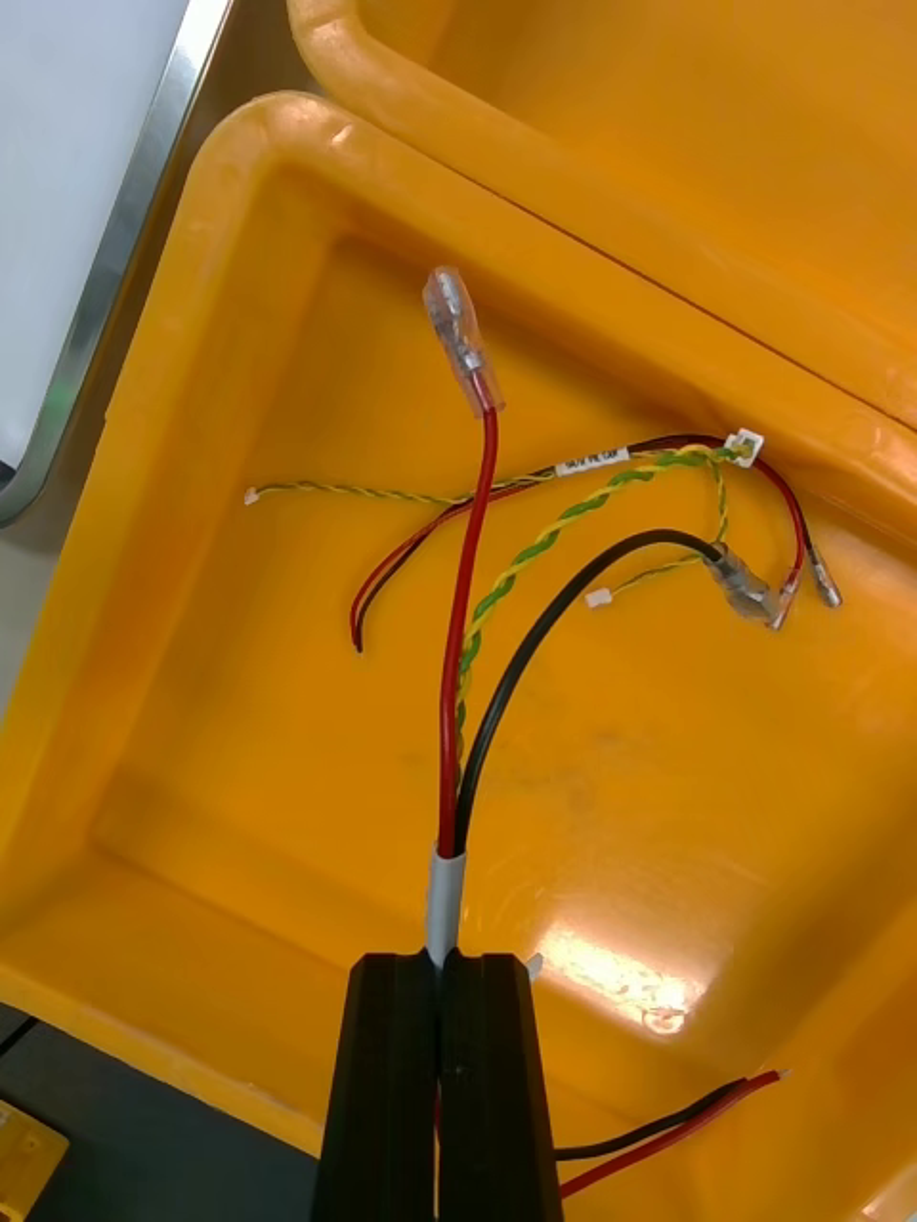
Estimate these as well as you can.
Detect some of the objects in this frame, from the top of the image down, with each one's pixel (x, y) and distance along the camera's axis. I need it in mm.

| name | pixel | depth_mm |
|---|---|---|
| yellow plastic bin | [751, 161] | 221 |
| yellow plastic bin | [700, 820] | 286 |

